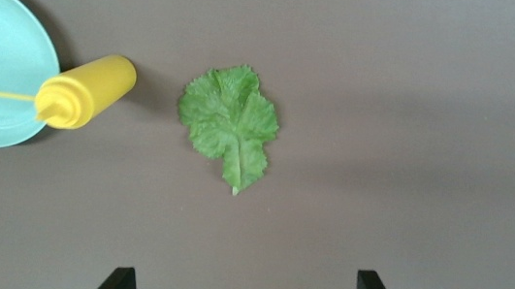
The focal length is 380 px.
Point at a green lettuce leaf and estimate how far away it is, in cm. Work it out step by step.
Location: (228, 116)
Edge pixels: (204, 74), (261, 177)
Size in pixels = sqrt((261 - 204)^2 + (177 - 74)^2) = 118 px
True size ≈ 15.2 cm
Distance from the camera = focal length * true size / size in pixels = 380 * 15.2 / 118 = 48.9 cm
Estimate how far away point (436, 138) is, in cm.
49.9
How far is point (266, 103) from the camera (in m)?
0.459
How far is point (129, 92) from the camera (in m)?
0.464
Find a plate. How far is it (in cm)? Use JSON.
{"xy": [8, 50], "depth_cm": 43.7}
